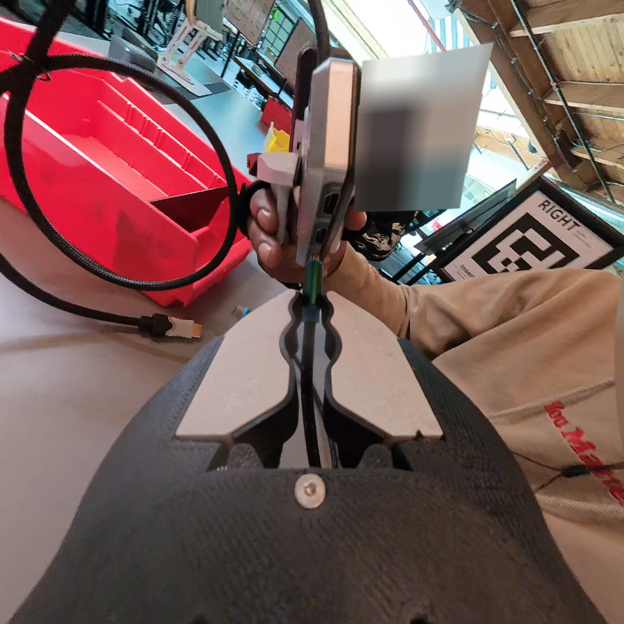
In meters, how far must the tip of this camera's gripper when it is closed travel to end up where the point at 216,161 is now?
0.339

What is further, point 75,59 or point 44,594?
point 75,59

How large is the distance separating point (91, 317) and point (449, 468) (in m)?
0.270

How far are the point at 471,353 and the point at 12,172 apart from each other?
48.8 centimetres

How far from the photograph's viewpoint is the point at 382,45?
4.606 metres

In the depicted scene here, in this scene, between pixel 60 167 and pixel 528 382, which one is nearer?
pixel 60 167

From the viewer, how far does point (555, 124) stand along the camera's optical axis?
4494mm

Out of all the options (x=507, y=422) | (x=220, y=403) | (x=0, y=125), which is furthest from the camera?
(x=507, y=422)

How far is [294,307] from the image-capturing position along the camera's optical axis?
11.8 cm

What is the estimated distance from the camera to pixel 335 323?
0.336 ft

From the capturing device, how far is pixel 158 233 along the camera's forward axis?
221mm

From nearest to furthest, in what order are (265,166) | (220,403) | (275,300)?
(220,403)
(275,300)
(265,166)

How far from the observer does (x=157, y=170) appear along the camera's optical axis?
389mm

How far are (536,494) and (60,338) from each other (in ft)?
1.567

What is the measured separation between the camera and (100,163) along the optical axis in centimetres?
35.7

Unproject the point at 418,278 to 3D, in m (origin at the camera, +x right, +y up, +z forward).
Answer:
(0.396, 0.126, 0.978)

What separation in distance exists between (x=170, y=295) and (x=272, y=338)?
213 millimetres

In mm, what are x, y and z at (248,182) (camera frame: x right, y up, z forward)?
(-92, 189, 383)

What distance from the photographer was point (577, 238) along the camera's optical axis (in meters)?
0.590

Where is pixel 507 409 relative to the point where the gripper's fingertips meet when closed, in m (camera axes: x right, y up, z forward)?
(0.250, -0.133, 0.191)

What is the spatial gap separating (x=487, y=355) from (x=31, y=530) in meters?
0.471

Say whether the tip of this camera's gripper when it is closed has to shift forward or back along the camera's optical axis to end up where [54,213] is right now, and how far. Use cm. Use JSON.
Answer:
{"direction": "forward", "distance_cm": 9.5}

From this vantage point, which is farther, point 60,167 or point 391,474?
point 60,167

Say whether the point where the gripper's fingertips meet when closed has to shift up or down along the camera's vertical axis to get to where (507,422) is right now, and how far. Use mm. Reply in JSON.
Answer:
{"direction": "down", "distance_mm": 146}

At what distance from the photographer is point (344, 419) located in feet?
0.226

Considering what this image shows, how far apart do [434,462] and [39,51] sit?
223 millimetres

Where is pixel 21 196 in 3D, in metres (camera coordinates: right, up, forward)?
(-0.174, 0.069, 0.157)
